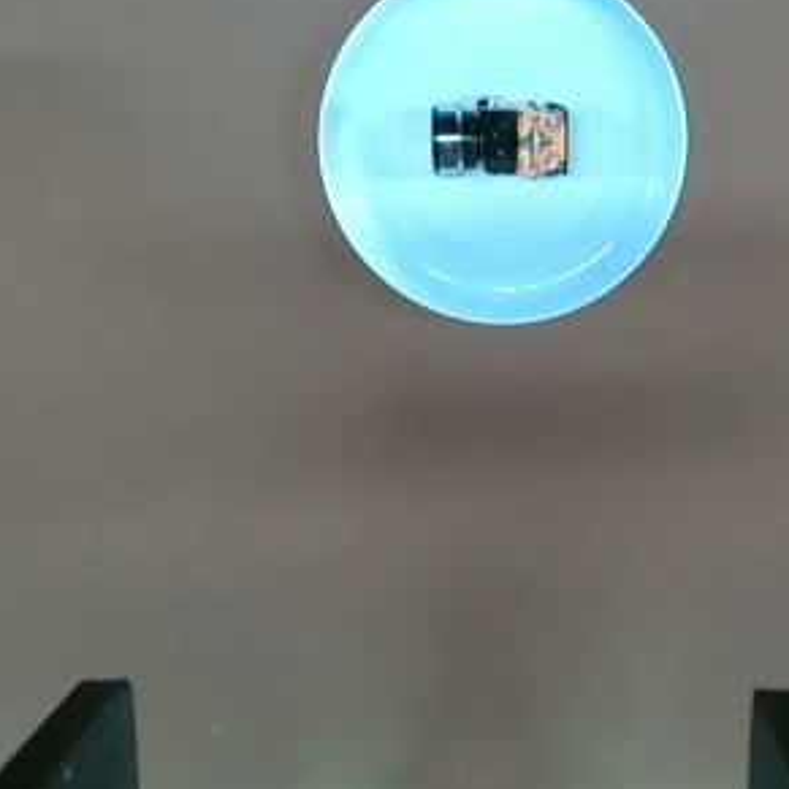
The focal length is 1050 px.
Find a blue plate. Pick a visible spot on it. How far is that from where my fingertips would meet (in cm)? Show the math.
Where the fingertips would meet: pixel (452, 714), depth ≈ 16.4 cm
Blue plate: pixel (489, 248), depth ≈ 55.7 cm
Forward = object depth − fingertip depth = 55.7 − 16.4 = 39.3 cm
Right of the fingertips ≈ -0.6 cm
Down from the fingertips ≈ -10.4 cm
Straight-line distance = √(forward² + right² + down²) = √(39.3² + (-0.6)² + (-10.4)²) = 40.7 cm
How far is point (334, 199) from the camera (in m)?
0.530
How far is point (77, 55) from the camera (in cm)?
52.5
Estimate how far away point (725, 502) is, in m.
0.604
